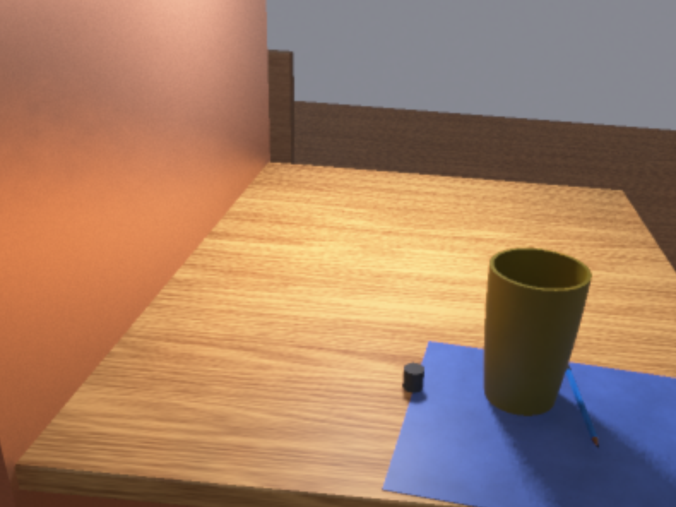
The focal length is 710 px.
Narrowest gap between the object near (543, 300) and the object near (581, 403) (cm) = 1.9
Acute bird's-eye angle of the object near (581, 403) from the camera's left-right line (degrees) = 86
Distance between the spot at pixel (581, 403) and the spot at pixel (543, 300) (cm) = 14.8
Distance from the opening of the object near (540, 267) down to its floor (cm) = 14.2
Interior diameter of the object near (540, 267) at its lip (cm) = 9.0
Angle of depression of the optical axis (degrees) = 24
